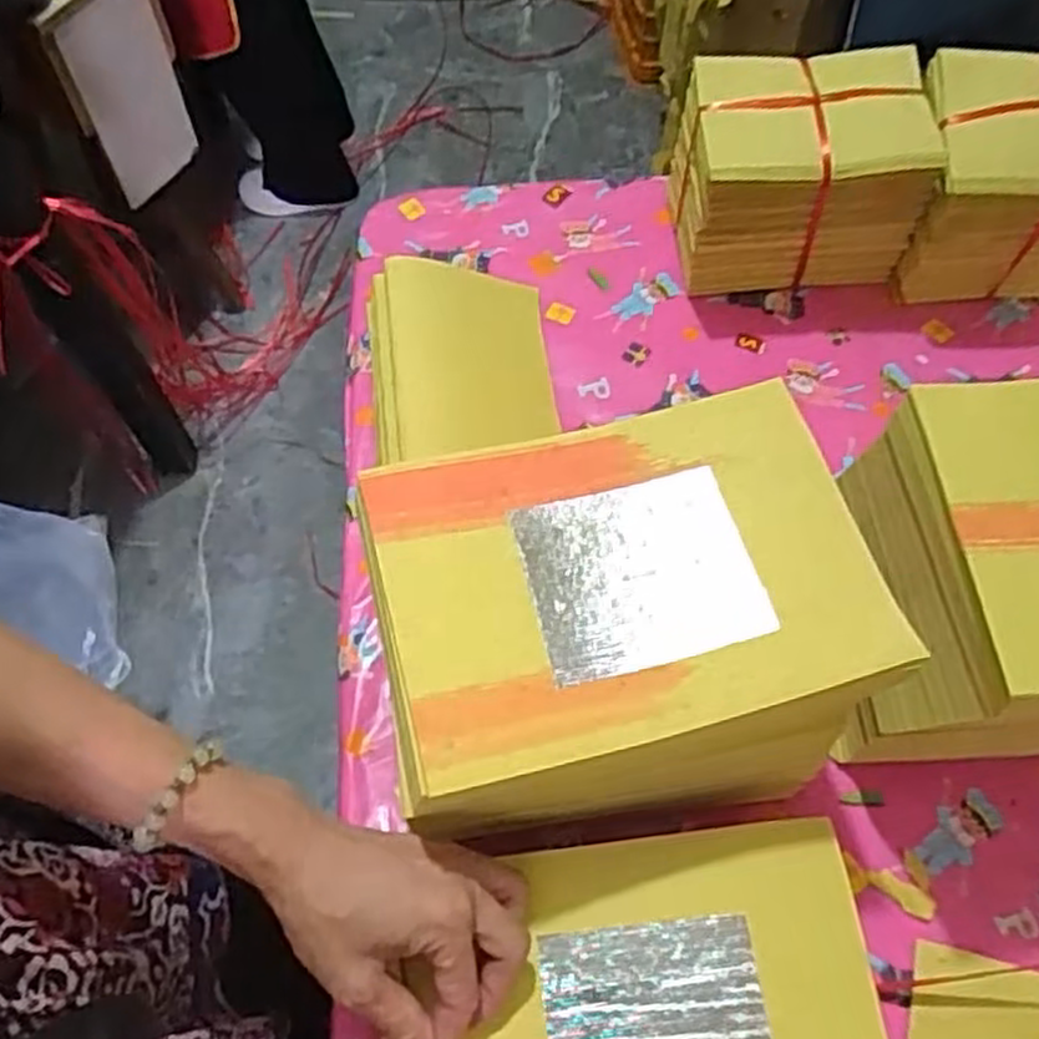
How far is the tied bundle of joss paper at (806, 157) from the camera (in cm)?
70.6
